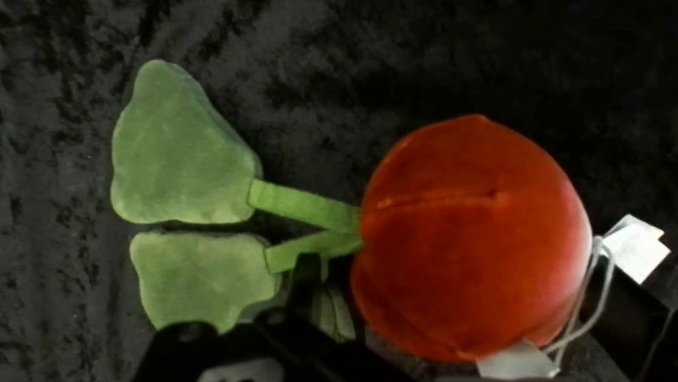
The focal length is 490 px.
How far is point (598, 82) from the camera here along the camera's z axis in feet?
0.595

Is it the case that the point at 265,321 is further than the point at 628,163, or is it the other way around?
the point at 628,163

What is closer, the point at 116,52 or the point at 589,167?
the point at 589,167

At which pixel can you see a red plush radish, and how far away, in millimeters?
[470,228], 133 millimeters

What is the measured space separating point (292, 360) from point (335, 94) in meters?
0.126

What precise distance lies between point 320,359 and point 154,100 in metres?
0.145

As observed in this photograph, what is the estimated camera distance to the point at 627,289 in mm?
129

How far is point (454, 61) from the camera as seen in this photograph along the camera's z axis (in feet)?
0.622

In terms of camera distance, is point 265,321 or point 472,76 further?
point 472,76

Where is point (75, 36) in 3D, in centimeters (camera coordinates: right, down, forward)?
(-11.3, -6.6, 21.7)

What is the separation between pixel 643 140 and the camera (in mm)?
182

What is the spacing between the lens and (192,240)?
8.10 inches

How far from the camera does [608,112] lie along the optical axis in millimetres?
182

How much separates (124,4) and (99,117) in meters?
0.050

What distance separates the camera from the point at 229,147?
0.192m

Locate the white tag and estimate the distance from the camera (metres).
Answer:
(637,249), 0.183 metres

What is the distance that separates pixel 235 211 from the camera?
195 mm

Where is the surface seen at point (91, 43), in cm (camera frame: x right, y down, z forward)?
(-10.6, -6.3, 21.6)

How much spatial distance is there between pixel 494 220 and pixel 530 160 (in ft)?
0.070
